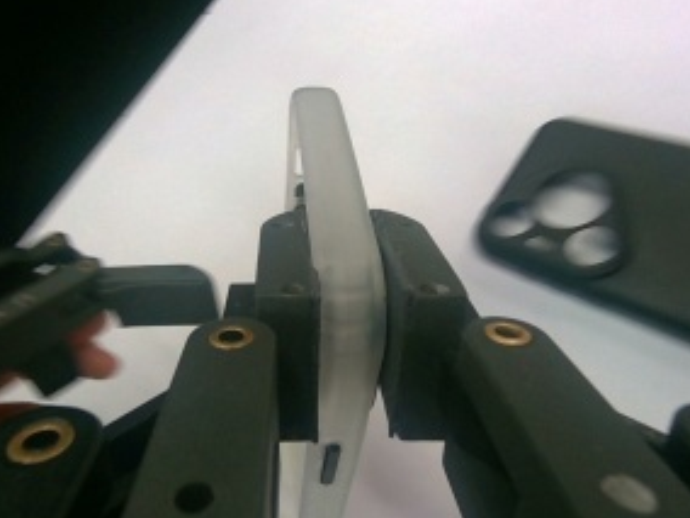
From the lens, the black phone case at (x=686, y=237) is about 21 cm away.
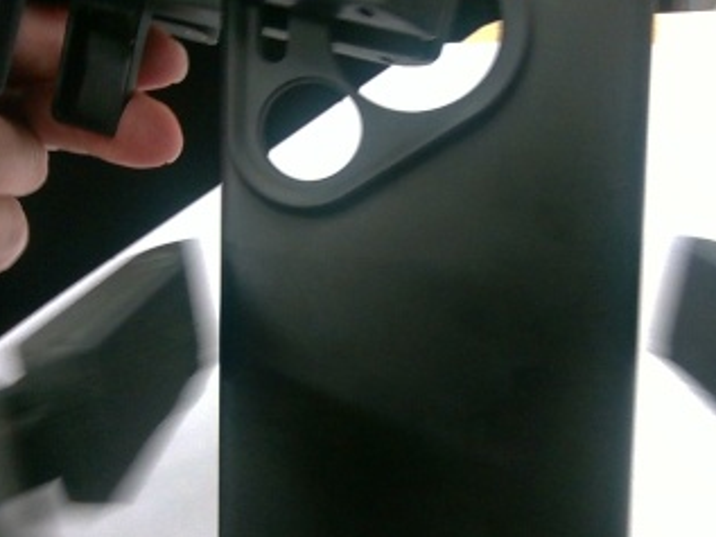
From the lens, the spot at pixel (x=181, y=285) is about 8 cm away.
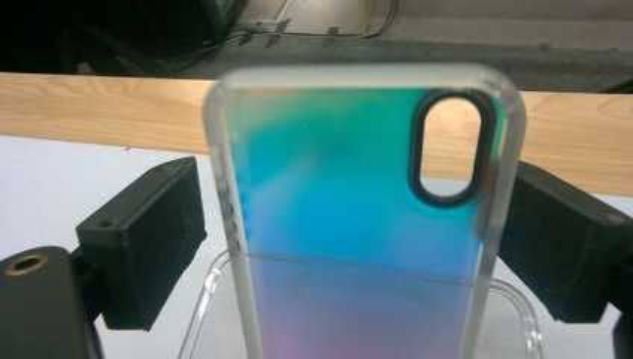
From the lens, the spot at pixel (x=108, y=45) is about 128 cm away.
